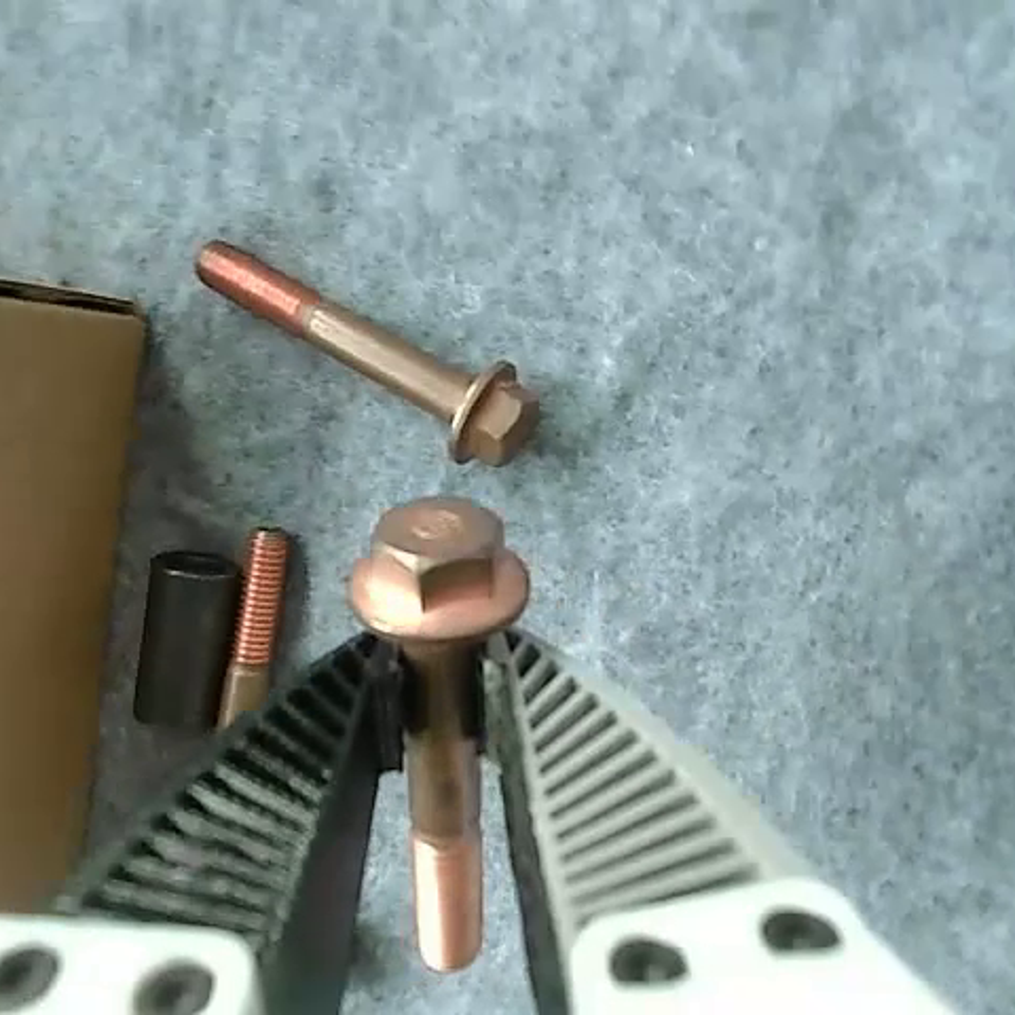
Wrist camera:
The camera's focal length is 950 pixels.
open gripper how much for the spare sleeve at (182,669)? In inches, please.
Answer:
Around 0.7 in across.
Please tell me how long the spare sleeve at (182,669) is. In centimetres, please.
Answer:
Maybe 3.7 cm.
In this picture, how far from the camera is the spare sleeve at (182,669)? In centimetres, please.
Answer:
Somewhere near 19.4 cm.
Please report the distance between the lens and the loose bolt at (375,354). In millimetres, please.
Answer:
Maybe 180 mm.
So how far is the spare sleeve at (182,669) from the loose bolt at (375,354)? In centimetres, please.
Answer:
Approximately 7.5 cm.
